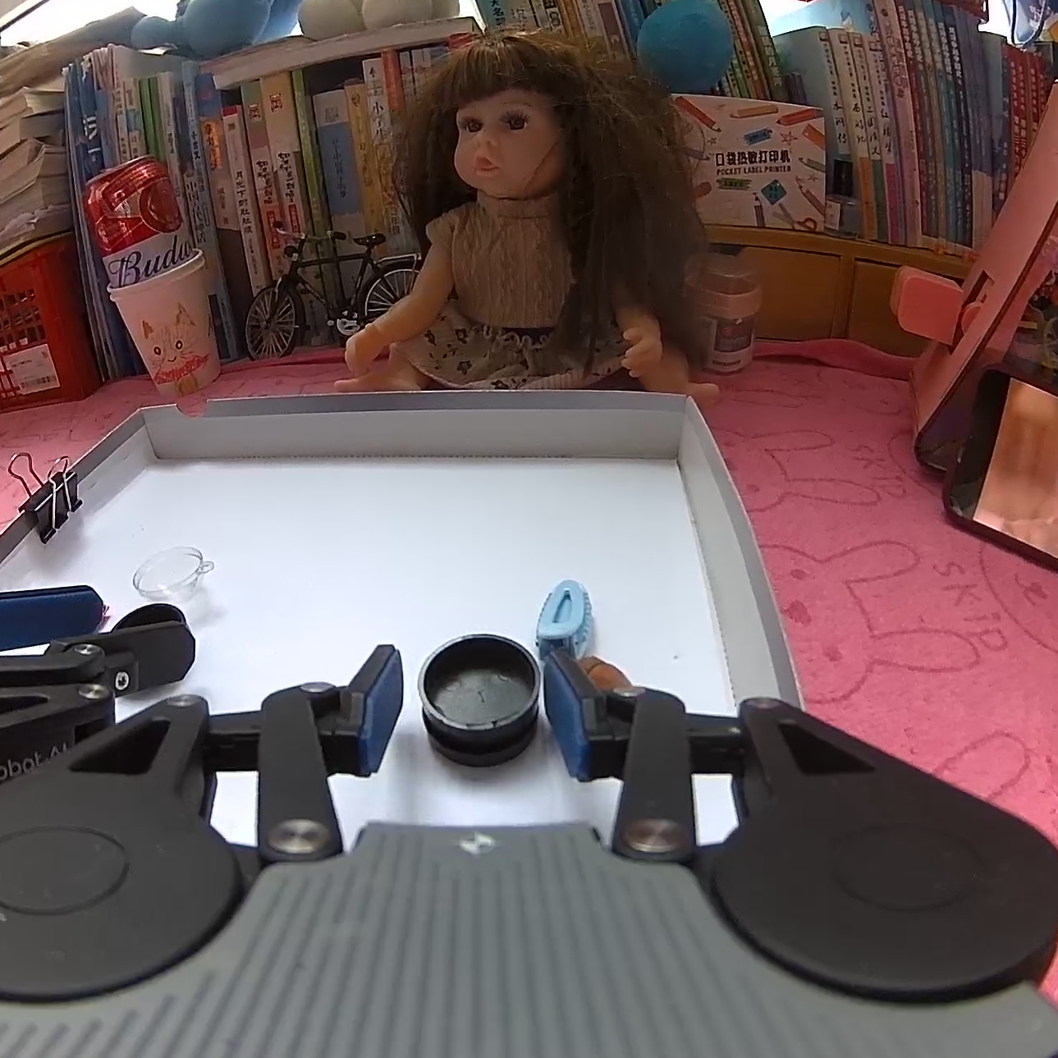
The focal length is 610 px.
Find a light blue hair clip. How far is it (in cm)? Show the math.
Pixel: (565, 620)
Opposite edges: (538, 619), (592, 619)
Size in pixels = 592 − 538 = 54 px
Actual size ≈ 1.8 cm
Depth = focal length × actual size ÷ size in pixels = 610 × 1.8 ÷ 54 = 20.3 cm
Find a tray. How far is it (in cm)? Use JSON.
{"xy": [405, 418], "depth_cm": 29.5}
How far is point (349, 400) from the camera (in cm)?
29.8
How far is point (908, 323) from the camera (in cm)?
26.5
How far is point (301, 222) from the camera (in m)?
0.429
